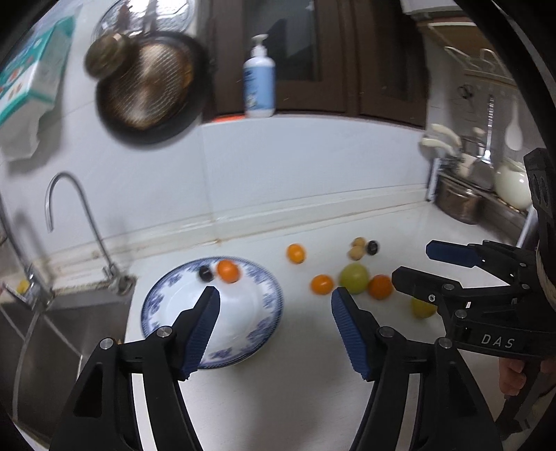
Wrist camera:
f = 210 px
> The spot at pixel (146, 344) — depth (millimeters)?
63 mm
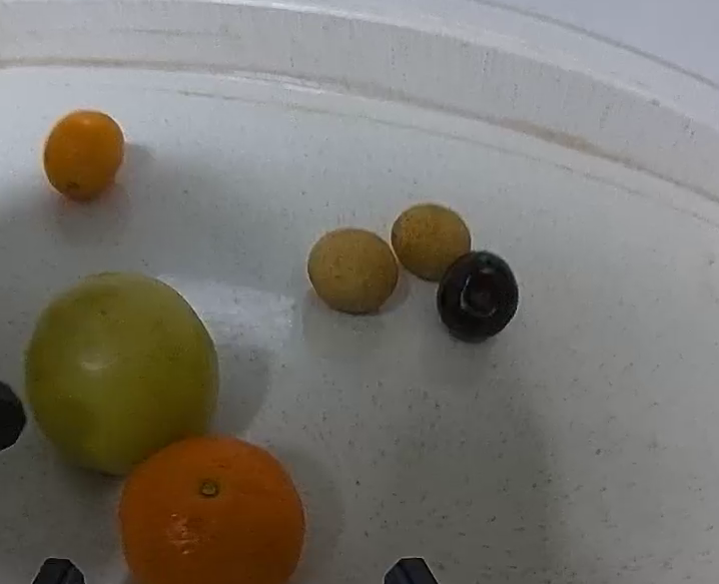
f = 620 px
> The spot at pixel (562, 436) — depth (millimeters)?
181 mm
